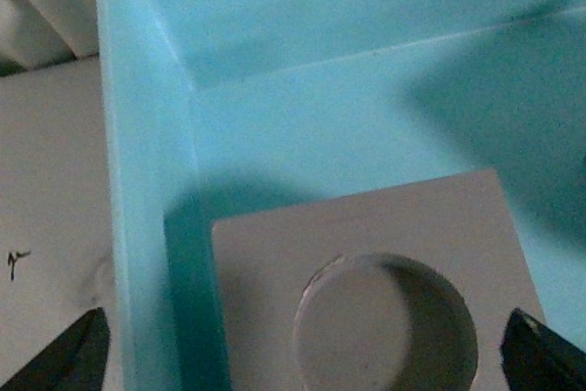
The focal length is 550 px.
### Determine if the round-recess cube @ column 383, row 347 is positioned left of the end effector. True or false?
false

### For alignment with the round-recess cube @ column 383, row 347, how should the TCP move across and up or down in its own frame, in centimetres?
right: 3.2 centimetres, then down: 4.9 centimetres

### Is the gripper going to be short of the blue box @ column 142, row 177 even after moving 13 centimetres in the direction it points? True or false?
false

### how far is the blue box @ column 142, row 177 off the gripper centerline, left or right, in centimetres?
left: 4.2 centimetres

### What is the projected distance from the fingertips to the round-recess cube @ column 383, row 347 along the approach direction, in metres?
0.040 metres

